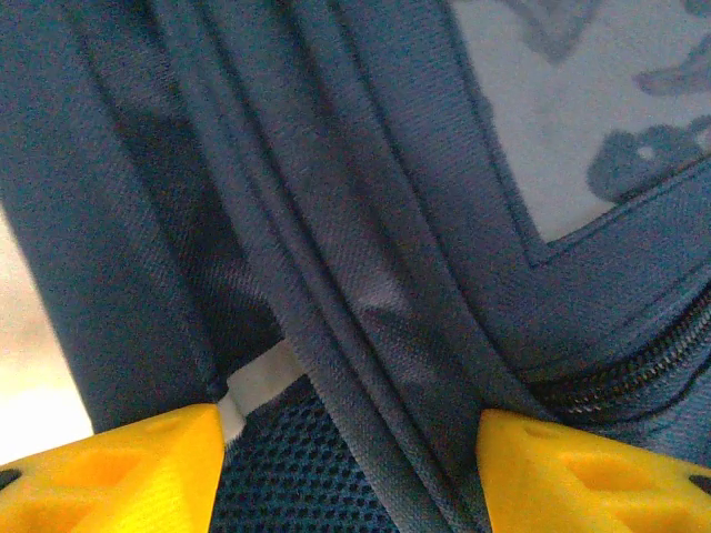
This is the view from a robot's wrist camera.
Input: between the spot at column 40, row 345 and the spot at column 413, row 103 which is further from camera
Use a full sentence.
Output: Of the spot at column 40, row 345 and the spot at column 413, row 103, the more remote from the camera is the spot at column 40, row 345.
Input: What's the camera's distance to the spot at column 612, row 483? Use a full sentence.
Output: The spot at column 612, row 483 appears at a camera distance of 7.0cm.
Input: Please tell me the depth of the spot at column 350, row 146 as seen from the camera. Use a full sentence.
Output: The spot at column 350, row 146 lies at roughly 8.9cm from the camera.
